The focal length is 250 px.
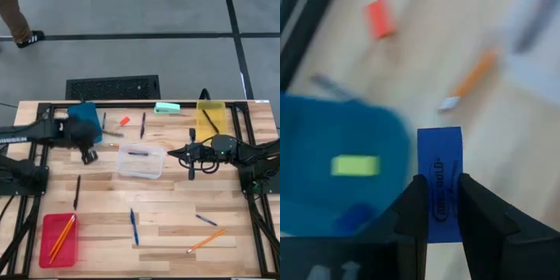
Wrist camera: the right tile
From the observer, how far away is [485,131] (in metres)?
0.251

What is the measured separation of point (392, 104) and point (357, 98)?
0.142 feet

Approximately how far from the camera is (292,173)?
0.297 meters

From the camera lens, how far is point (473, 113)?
0.839 feet

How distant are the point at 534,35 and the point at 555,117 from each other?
3.35 inches

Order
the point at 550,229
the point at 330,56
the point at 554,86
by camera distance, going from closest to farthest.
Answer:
the point at 550,229
the point at 554,86
the point at 330,56

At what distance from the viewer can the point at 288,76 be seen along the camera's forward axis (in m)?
0.303

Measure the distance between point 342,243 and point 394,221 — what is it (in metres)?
0.031

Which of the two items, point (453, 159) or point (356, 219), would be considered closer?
point (453, 159)

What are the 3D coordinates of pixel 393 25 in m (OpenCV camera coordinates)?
(-0.030, -0.130, 0.288)

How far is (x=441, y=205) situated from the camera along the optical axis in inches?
3.98

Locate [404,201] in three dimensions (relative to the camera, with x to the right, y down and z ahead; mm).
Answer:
(-5, 19, 78)

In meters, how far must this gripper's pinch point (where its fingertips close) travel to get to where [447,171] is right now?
0.010

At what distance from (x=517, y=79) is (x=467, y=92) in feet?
0.163

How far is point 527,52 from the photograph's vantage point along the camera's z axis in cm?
24.9

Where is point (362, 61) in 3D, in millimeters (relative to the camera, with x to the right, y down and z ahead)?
(-67, -91, 292)

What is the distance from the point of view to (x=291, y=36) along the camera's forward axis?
29.9 cm

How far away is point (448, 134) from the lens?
0.105 meters

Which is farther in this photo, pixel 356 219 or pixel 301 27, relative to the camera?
pixel 301 27

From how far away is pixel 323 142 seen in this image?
0.292 meters

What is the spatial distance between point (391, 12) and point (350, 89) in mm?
100

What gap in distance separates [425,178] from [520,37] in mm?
217

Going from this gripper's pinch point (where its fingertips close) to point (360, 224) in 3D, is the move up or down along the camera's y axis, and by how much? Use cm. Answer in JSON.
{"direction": "down", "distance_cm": 6.5}

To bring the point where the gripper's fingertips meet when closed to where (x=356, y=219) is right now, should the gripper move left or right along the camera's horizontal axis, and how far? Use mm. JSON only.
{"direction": "left", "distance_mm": 75}

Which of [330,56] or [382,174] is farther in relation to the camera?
[330,56]

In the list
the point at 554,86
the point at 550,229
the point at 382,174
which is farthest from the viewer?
the point at 382,174

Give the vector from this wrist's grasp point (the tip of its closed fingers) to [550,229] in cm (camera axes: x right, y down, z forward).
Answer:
(2.3, 0.2, -4.8)
